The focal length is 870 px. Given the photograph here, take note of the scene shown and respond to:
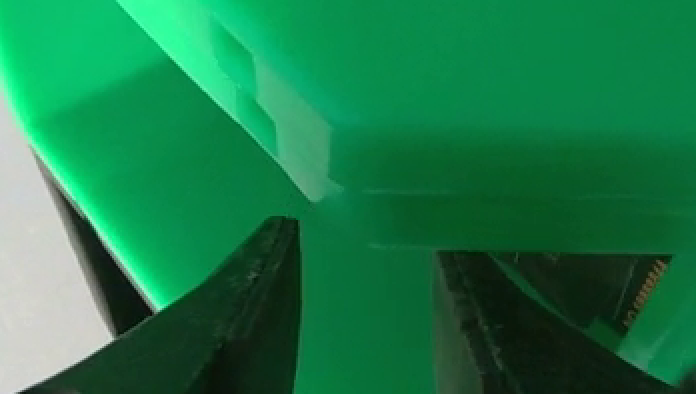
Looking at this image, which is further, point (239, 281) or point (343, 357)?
point (343, 357)

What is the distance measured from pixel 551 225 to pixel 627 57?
17 millimetres

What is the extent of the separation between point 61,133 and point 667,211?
0.176 meters

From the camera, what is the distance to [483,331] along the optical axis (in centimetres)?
9.3

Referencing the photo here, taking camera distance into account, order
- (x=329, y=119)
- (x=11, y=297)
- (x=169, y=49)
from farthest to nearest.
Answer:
(x=11, y=297) > (x=169, y=49) > (x=329, y=119)

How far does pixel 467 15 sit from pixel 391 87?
1.1 centimetres

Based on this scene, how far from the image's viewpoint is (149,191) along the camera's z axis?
21.3cm

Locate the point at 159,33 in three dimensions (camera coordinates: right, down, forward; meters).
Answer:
(-0.021, -0.018, 0.096)

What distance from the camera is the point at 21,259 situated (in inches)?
16.92

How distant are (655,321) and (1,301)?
377 mm

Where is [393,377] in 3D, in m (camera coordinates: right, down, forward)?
(0.010, 0.038, 0.185)

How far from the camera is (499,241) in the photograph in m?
0.084

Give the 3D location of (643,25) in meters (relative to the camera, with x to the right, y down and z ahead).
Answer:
(0.027, -0.016, 0.077)

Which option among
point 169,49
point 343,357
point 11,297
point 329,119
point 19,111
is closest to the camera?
point 329,119

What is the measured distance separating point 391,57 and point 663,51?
0.024 meters

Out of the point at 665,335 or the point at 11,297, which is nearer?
the point at 665,335

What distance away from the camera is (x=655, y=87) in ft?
0.242

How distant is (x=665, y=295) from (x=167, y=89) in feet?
0.503

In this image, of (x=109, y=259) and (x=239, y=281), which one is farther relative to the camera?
(x=109, y=259)

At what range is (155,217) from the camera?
0.684 ft

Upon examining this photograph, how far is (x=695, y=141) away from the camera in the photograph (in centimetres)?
7.3

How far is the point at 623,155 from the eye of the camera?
0.074 m

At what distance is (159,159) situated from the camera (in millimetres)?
217
